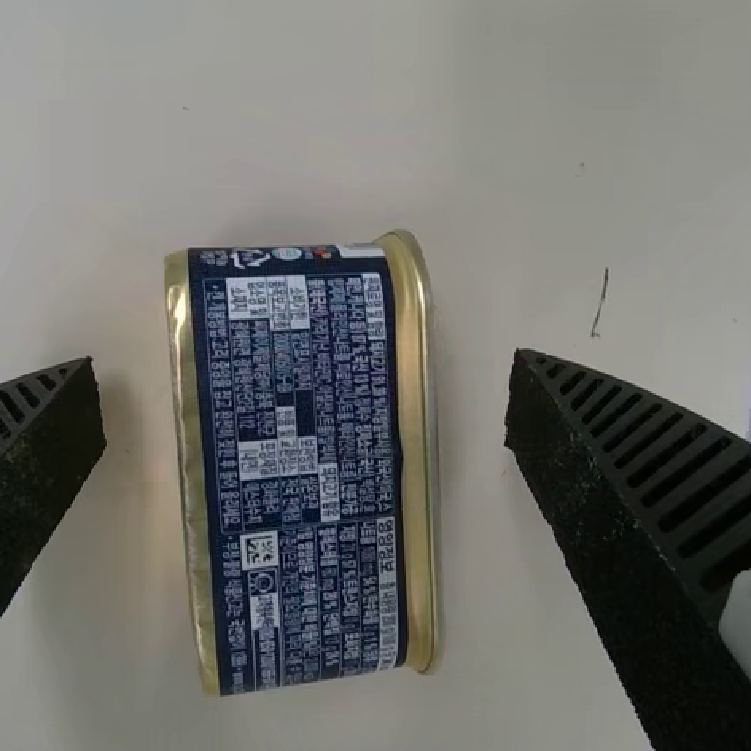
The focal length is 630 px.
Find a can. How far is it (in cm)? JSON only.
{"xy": [301, 344], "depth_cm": 12.0}
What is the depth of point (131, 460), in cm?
16.9
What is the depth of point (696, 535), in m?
0.072
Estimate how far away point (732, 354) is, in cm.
22.4
